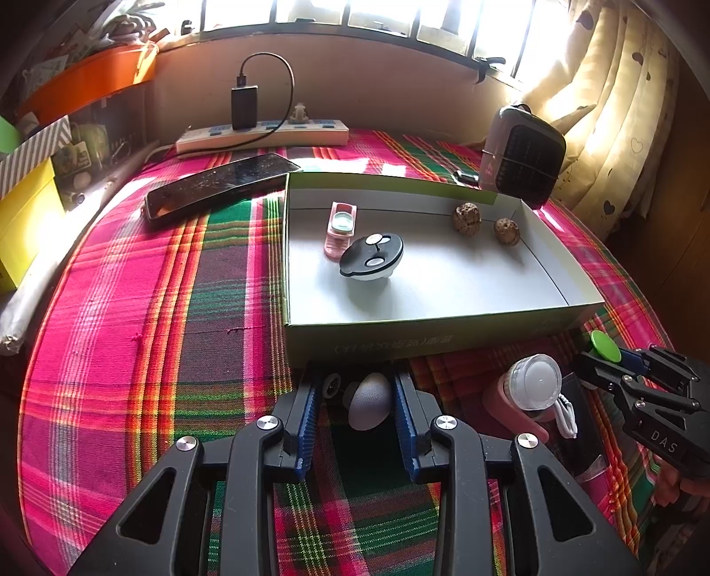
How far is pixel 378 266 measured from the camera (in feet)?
0.49

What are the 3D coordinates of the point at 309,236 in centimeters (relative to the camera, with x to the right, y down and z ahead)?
(-3.3, -4.7, 19.2)

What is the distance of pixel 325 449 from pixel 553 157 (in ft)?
1.28

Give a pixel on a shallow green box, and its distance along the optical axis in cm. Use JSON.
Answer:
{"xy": [444, 341], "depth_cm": 13.1}

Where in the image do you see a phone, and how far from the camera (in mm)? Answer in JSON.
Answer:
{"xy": [218, 184], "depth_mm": 218}

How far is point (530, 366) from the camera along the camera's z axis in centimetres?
10.5

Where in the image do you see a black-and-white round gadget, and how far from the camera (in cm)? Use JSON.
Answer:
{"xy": [372, 257], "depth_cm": 15.8}

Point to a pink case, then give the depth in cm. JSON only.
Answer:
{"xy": [341, 224], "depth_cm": 17.0}

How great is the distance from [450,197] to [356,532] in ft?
0.83

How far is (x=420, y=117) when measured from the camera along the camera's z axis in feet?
1.54

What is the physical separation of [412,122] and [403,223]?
411 mm

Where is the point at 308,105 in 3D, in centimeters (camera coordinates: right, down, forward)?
(-9.0, -37.7, 42.2)

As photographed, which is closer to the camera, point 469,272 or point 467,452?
point 467,452

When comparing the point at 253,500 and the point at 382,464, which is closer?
the point at 253,500

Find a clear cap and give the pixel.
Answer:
(530, 390)

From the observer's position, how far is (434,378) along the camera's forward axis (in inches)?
5.33

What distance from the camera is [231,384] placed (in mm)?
118

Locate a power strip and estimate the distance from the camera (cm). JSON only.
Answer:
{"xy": [314, 137], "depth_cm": 33.2}

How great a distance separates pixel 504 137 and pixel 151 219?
37.4cm

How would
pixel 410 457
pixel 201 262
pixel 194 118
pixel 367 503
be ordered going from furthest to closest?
pixel 194 118, pixel 201 262, pixel 367 503, pixel 410 457

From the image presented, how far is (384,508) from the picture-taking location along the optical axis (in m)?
0.09

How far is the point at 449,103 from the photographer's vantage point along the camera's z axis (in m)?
0.45

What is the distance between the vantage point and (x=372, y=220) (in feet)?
0.71
